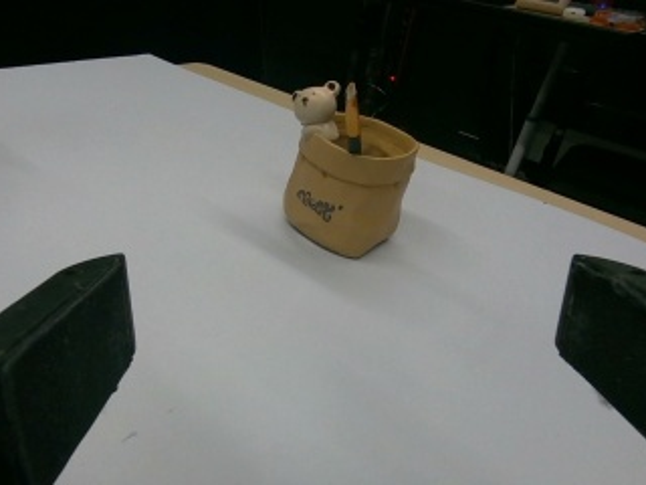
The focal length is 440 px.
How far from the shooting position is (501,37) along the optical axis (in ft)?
5.930

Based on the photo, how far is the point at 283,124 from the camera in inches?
19.79

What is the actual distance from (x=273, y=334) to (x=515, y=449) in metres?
0.129

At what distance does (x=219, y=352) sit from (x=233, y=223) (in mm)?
122

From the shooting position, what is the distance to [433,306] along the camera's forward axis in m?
0.278

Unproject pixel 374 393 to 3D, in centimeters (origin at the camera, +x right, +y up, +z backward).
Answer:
(2.5, -7.4, -21.8)

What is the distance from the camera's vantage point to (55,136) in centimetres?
39.8

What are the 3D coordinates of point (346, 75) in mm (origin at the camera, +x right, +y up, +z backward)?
(87, 639, -1685)

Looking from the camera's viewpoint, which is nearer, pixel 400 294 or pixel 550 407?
pixel 550 407

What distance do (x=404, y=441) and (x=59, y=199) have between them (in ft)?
0.942

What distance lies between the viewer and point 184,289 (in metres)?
0.258

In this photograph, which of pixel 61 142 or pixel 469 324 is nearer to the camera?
pixel 469 324

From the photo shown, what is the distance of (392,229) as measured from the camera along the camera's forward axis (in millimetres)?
316

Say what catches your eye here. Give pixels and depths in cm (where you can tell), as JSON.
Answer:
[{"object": "holder", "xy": [346, 192], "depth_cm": 27.8}, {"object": "yellow pencil", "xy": [350, 116]}]

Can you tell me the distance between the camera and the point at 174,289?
257 millimetres

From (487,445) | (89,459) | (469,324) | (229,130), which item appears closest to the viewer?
(89,459)

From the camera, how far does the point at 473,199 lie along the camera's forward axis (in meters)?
0.406

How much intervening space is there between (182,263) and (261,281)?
0.172 feet
